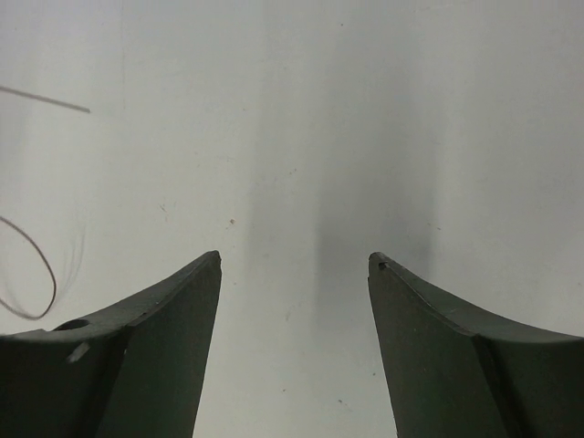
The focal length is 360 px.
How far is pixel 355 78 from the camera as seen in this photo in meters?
0.24

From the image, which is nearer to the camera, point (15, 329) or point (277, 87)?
point (277, 87)

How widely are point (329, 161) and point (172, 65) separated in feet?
0.57

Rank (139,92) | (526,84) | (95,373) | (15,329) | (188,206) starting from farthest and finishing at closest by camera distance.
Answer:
(15,329)
(139,92)
(188,206)
(526,84)
(95,373)

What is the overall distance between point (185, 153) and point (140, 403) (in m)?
0.24

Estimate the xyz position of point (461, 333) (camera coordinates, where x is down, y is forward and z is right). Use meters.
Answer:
(0.023, 0.068, 0.033)

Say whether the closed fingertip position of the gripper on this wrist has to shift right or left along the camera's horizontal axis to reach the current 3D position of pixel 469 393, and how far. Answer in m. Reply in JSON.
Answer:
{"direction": "right", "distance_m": 0.033}

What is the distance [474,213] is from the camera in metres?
0.20

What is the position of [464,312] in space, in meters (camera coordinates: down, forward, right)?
(0.023, 0.083, 0.041)

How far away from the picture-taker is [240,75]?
279 millimetres

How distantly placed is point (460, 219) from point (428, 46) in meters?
0.11

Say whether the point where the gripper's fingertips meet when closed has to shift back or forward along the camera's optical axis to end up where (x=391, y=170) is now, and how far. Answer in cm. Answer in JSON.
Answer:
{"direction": "forward", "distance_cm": 7.5}

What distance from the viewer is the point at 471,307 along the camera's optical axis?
0.09m

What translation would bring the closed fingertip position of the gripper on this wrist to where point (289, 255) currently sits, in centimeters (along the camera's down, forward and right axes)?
(1.0, 9.7, 0.0)

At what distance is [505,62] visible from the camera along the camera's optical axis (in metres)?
0.20

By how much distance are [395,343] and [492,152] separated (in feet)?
0.48

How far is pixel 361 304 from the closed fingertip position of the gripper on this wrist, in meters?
0.10

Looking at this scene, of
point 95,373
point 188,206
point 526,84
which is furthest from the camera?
point 188,206

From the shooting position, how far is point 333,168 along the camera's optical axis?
240 millimetres

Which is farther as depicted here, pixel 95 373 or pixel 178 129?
pixel 178 129

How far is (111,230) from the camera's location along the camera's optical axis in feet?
1.04

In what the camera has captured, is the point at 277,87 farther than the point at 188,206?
No

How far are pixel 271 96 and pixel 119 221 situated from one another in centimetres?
17.4

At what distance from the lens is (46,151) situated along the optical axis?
0.37 metres

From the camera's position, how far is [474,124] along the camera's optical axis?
0.21 metres

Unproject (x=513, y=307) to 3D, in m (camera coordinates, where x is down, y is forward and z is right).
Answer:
(0.050, 0.191, 0.121)

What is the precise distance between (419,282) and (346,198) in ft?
0.43
